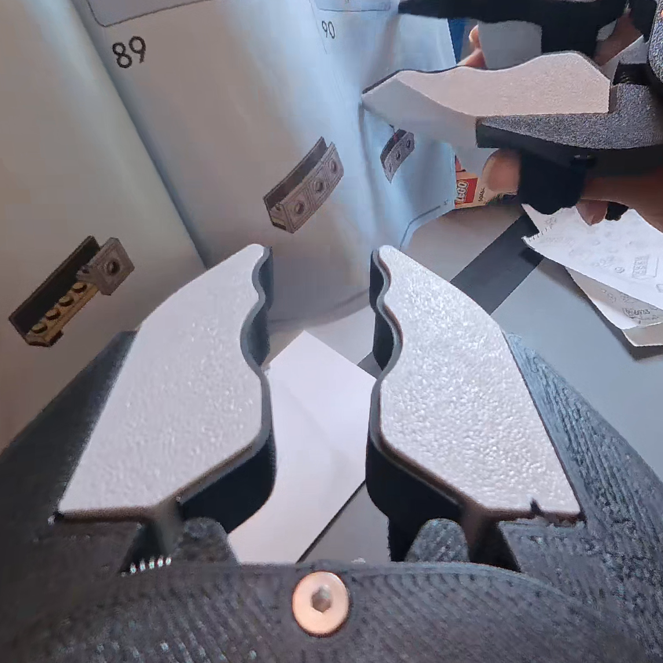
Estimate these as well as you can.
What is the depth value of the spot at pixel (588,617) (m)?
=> 0.053 m
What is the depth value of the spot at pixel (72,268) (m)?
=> 0.119 m
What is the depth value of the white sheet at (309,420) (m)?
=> 0.333 m
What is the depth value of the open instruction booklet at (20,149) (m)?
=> 0.104 m
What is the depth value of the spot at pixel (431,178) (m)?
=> 0.231 m
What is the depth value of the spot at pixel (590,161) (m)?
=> 0.148 m
